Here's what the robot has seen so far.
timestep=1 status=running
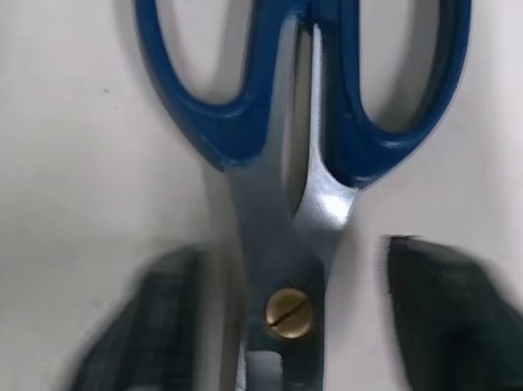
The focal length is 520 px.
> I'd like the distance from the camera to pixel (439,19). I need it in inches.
5.2in
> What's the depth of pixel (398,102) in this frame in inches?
4.9in
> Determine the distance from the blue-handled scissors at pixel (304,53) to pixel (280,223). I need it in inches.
1.5in
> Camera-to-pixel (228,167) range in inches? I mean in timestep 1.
4.3in
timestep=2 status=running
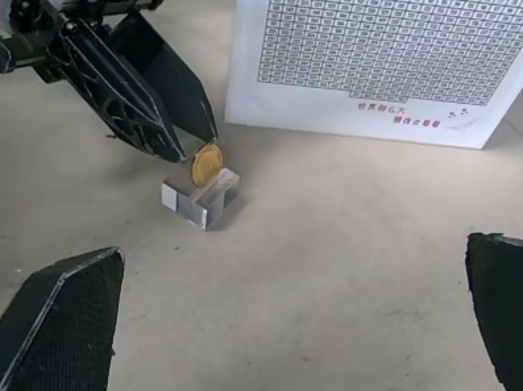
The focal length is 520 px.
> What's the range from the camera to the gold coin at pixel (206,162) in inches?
10.7in
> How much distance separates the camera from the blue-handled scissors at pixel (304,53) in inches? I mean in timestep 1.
4.7in
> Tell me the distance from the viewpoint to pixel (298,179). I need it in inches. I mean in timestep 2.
12.2in
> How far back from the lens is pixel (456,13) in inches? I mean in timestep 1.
5.2in
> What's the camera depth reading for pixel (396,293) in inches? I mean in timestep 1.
3.8in
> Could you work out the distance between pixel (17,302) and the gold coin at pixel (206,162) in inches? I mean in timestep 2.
8.1in
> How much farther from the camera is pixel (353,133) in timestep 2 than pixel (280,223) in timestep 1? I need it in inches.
8.7in
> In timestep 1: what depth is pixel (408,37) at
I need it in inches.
5.1in
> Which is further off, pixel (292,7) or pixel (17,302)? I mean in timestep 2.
pixel (292,7)
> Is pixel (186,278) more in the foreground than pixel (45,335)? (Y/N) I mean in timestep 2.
N
